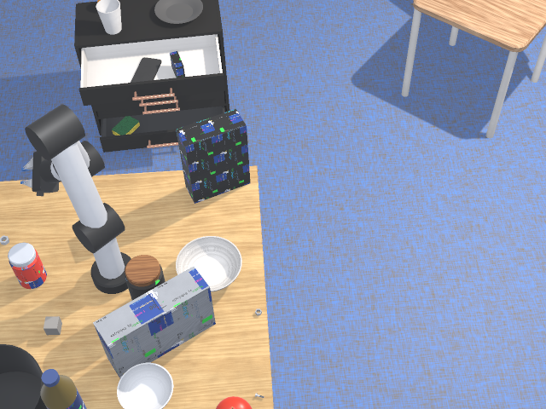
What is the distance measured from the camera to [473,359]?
2459 millimetres

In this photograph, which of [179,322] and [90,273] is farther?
[90,273]

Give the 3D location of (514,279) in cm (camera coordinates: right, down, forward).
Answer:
(80.8, 24.9, 263.5)

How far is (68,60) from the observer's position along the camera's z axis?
334.0 centimetres

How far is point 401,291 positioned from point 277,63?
119.1 cm

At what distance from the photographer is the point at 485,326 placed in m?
2.528

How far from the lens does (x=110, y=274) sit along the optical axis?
174.0 cm

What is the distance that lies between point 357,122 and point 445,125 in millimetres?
341

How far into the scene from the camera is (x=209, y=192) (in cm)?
191.2

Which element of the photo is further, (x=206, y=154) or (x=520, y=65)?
(x=520, y=65)

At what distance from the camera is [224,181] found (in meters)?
1.906

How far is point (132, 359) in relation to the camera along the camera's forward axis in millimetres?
1609

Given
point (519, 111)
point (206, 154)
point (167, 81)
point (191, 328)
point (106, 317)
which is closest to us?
point (106, 317)

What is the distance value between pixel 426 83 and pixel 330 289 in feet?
3.503

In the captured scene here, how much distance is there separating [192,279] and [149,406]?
0.271m

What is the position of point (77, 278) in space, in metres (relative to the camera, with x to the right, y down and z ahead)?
(-0.446, 0.168, 1.797)

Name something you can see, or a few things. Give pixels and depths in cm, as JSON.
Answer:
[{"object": "bowl", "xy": [145, 387], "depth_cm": 162.6}]

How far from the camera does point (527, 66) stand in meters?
3.264
